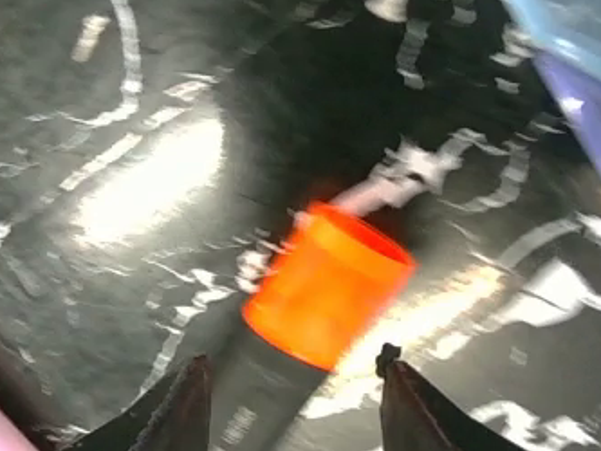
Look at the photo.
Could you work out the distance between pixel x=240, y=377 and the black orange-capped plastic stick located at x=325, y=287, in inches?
1.3 inches
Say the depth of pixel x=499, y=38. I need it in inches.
6.1 inches
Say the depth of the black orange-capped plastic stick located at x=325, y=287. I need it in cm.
15.7 centimetres
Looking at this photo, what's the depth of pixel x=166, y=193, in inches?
6.7 inches
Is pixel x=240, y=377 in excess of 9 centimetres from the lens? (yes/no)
yes
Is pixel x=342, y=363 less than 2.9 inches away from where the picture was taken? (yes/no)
no
